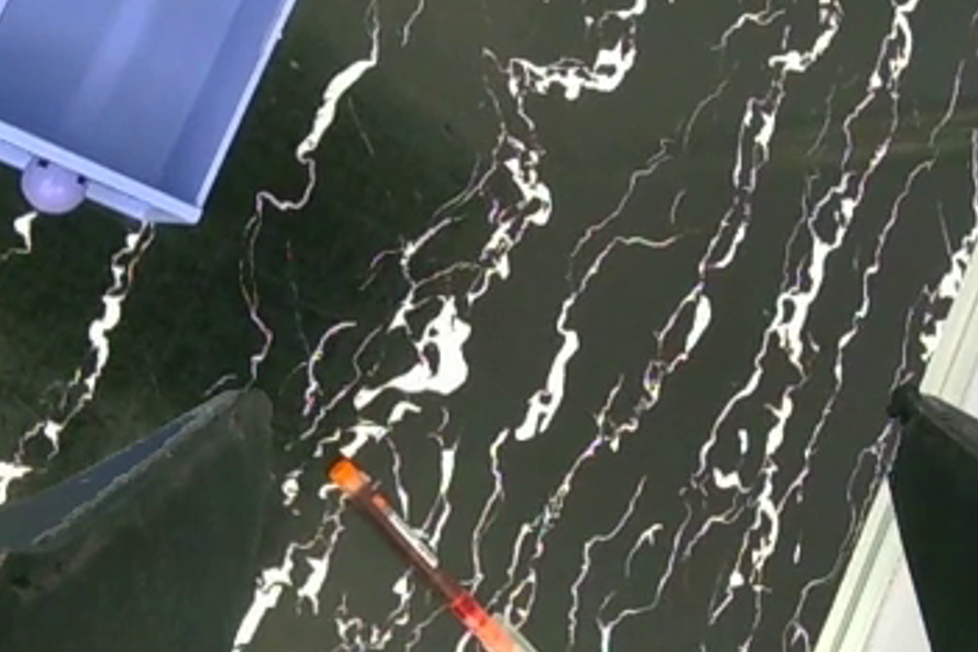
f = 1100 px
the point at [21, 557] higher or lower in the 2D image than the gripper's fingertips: lower
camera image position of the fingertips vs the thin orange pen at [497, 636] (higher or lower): higher
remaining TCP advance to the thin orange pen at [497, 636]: 4 inches
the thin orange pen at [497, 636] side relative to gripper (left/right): left
